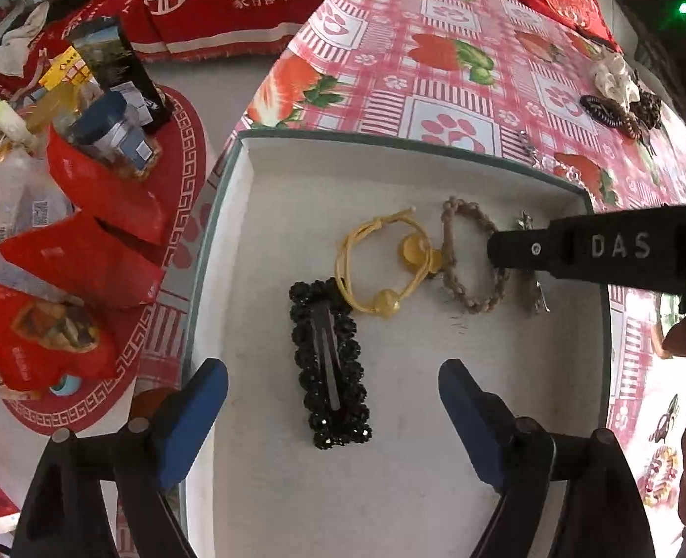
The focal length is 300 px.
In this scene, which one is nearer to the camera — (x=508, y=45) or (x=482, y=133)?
(x=482, y=133)

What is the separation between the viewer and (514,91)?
0.210 m

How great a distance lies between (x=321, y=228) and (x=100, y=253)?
0.238 m

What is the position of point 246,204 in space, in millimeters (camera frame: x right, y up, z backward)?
(-54, 42, -160)

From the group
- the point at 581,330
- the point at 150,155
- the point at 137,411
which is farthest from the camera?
the point at 150,155

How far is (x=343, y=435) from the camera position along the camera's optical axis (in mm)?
129

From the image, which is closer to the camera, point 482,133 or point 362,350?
point 362,350

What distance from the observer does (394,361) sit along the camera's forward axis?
142 millimetres

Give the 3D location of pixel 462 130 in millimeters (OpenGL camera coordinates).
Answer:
(88, 108, -192)

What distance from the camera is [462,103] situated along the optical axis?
7.86 inches

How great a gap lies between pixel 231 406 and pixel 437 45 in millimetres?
344

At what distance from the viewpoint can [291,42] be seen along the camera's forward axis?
180mm

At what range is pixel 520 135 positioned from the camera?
0.637ft

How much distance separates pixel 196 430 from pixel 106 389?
393 millimetres

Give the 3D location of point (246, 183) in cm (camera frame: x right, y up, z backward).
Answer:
(-5.3, 5.3, -15.8)

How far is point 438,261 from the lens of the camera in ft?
0.503

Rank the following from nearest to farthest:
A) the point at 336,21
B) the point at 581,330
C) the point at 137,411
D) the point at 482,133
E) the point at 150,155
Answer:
the point at 137,411 < the point at 581,330 < the point at 482,133 < the point at 336,21 < the point at 150,155

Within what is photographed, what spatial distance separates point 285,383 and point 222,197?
0.094 m

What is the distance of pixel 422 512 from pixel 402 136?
0.751ft

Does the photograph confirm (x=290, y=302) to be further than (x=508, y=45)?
No

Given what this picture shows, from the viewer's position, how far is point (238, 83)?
84.7 centimetres

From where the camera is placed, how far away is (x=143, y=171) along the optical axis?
1.268 feet

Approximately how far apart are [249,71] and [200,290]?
108.5cm
